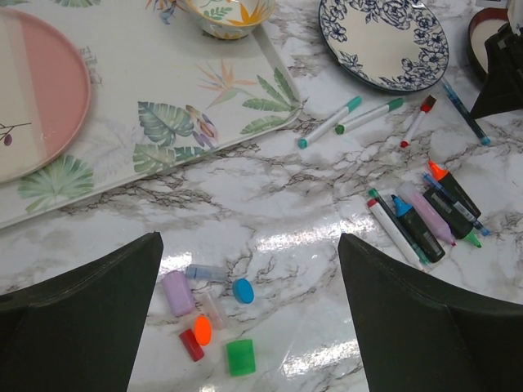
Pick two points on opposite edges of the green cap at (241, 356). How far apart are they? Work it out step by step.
Physical size ≈ 2.7 cm
Opposite edges: (227, 359), (254, 355)
Size in pixels = √((254 - 227)² + (359 - 355)²) = 27 px
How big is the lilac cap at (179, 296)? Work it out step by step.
Physical size ≈ 4.3 cm
Opposite edges: (170, 272), (186, 313)
Size in pixels = √((186 - 170)² + (313 - 272)²) = 44 px
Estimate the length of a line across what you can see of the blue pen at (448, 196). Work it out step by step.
Physical size ≈ 11.5 cm
Opposite edges: (424, 173), (488, 234)
Size in pixels = √((488 - 424)² + (234 - 173)²) = 88 px
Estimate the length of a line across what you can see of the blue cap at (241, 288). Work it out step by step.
Physical size ≈ 2.5 cm
Opposite edges: (237, 280), (249, 303)
Size in pixels = √((249 - 237)² + (303 - 280)²) = 26 px
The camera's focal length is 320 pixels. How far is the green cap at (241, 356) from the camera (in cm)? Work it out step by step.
Distance from the camera = focal length · physical size / size in pixels = 320 · 2.7 / 27 = 32.0 cm
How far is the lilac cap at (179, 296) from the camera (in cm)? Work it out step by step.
Distance from the camera = focal length · physical size / size in pixels = 320 · 4.3 / 44 = 31.3 cm
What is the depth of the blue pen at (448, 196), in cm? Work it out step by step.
Distance from the camera = focal length · physical size / size in pixels = 320 · 11.5 / 88 = 41.8 cm
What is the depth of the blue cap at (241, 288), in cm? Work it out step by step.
Distance from the camera = focal length · physical size / size in pixels = 320 · 2.5 / 26 = 30.8 cm
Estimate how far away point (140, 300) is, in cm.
12.5
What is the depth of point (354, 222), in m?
0.399
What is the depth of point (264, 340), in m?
0.335
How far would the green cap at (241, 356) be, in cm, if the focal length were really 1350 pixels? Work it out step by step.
Distance from the camera = focal length · physical size / size in pixels = 1350 · 2.7 / 27 = 135.0 cm
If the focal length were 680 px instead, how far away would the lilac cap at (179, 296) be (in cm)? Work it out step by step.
Distance from the camera = focal length · physical size / size in pixels = 680 · 4.3 / 44 = 66.5 cm
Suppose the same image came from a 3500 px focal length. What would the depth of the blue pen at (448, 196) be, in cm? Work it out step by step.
Distance from the camera = focal length · physical size / size in pixels = 3500 · 11.5 / 88 = 457.4 cm
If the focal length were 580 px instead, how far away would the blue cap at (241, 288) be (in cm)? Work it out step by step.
Distance from the camera = focal length · physical size / size in pixels = 580 · 2.5 / 26 = 55.8 cm
